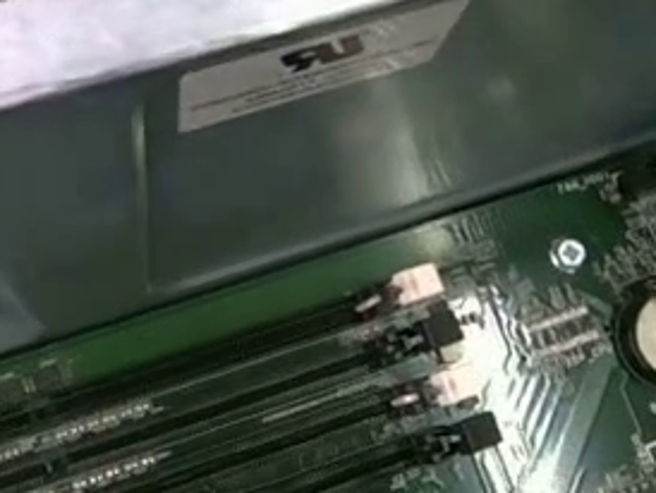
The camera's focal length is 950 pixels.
<question>Estimate depth: pixel (32, 5). [cm]</question>
<answer>5.3 cm.</answer>
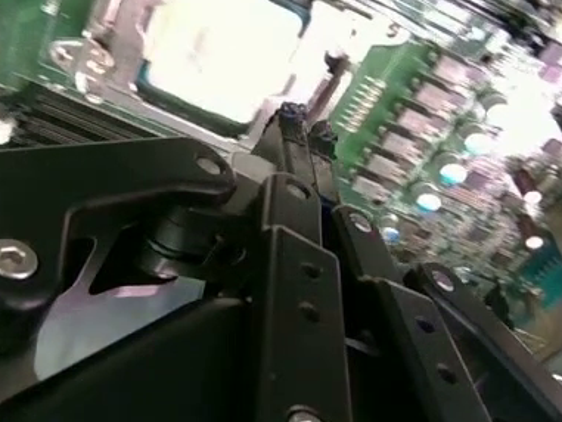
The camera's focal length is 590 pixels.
<question>Estimate depth: pixel (157, 266). [cm]</question>
<answer>10.8 cm.</answer>
